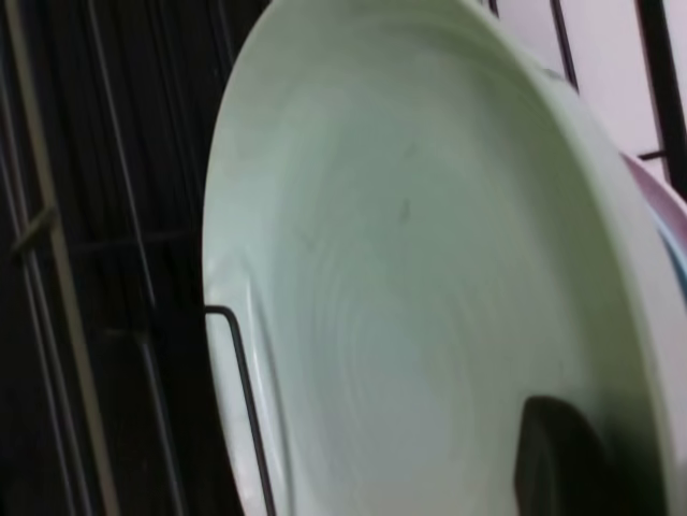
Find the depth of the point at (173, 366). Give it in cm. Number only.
29.3
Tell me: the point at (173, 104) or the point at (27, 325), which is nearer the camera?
point at (27, 325)
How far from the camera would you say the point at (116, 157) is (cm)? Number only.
28.8
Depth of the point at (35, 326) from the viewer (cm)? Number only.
26.5
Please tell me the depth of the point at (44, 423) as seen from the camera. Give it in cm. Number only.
26.4
